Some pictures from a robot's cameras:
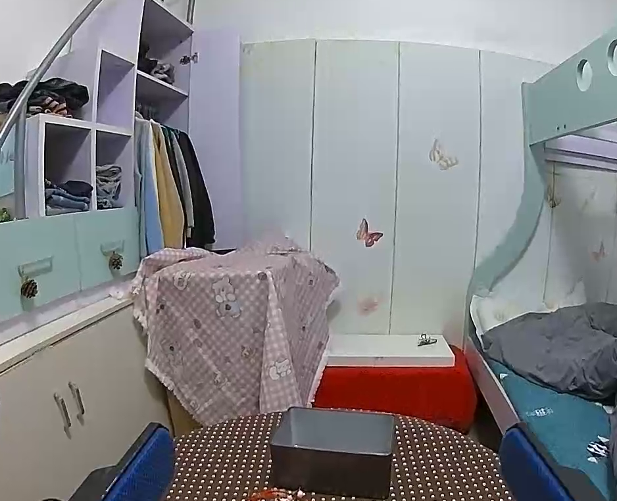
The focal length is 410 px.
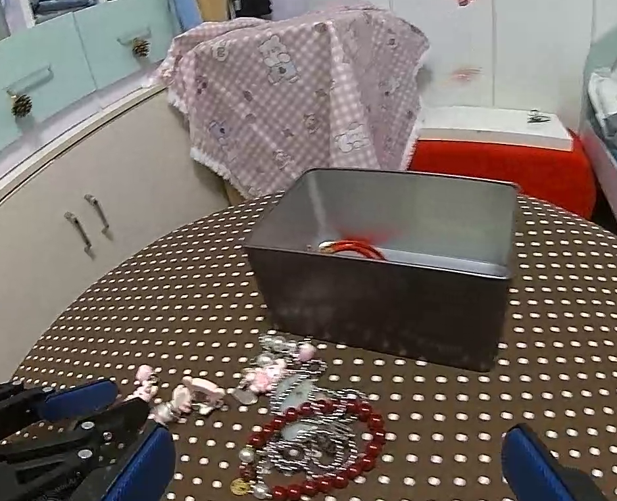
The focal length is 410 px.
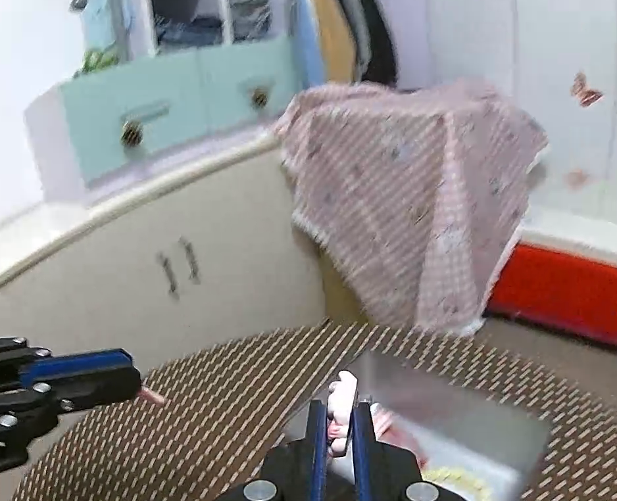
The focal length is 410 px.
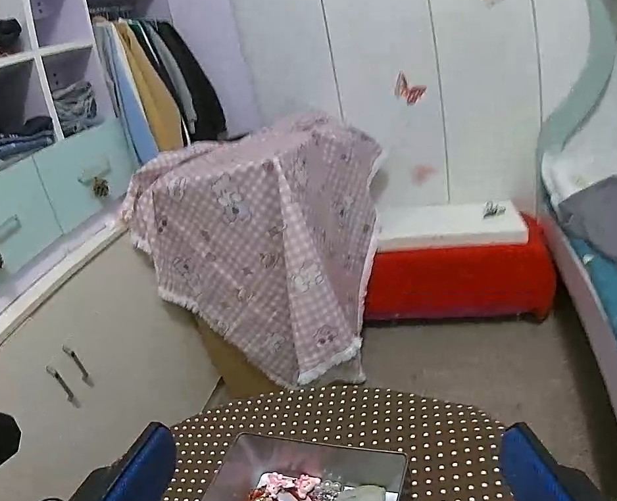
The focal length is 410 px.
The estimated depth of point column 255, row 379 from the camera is 4.3 feet.
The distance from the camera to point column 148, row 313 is 3.6 feet.
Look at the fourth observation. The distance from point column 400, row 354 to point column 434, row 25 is 4.1 feet.
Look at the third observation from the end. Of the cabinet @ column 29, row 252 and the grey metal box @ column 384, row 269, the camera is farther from the cabinet.
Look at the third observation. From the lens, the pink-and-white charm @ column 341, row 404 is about 0.4 feet away.
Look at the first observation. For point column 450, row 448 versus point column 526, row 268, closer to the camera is point column 450, row 448.
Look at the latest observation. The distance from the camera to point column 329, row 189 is 4.0 feet.
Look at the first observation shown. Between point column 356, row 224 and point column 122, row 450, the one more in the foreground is point column 122, row 450.
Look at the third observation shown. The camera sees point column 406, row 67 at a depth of 4.8 feet.
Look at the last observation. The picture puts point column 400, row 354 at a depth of 4.7 feet.
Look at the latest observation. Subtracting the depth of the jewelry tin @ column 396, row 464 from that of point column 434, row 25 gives 3.4 feet.
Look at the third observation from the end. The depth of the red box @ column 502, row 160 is 4.1 feet.
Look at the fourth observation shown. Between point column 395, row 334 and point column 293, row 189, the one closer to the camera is point column 293, row 189.
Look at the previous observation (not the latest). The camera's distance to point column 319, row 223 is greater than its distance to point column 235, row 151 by 0.6 feet.
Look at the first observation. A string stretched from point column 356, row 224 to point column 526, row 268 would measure 2.8 feet.
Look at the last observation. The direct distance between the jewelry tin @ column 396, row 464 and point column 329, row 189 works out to 3.3 feet.
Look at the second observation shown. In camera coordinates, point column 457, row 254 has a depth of 0.9 feet.
